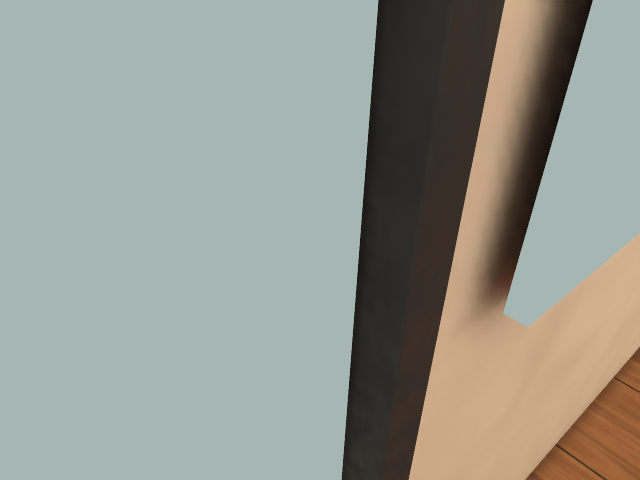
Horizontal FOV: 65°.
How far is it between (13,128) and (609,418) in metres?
1.780

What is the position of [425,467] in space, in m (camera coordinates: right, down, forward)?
(0.150, 0.323, 0.714)

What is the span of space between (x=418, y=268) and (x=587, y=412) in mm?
1596

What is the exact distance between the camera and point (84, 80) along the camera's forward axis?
13.9 cm

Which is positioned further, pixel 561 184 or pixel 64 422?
pixel 561 184

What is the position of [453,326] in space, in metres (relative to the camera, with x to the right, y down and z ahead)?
(0.149, 0.097, 0.561)

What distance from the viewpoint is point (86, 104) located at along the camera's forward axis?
14.2 cm

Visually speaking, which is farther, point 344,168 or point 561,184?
point 561,184

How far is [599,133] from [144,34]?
15.75 inches

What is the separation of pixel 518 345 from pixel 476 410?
11.8 cm

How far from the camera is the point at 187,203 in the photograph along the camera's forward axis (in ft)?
0.585

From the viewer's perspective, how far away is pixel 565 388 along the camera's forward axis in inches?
46.19

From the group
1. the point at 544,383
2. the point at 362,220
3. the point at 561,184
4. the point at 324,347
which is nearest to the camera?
the point at 362,220

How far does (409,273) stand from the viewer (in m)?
0.238

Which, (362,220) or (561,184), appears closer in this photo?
(362,220)

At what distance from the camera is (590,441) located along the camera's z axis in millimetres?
1451

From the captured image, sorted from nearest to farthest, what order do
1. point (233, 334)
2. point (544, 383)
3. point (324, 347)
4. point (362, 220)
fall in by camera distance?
point (233, 334), point (362, 220), point (324, 347), point (544, 383)

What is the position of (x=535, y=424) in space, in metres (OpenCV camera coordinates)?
(0.479, 0.410, 1.117)

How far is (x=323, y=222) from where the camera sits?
0.233 meters

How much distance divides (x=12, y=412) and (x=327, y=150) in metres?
0.150

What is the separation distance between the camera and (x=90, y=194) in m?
0.154

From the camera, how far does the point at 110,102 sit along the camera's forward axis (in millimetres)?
146

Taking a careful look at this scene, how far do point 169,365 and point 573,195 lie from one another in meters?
0.384
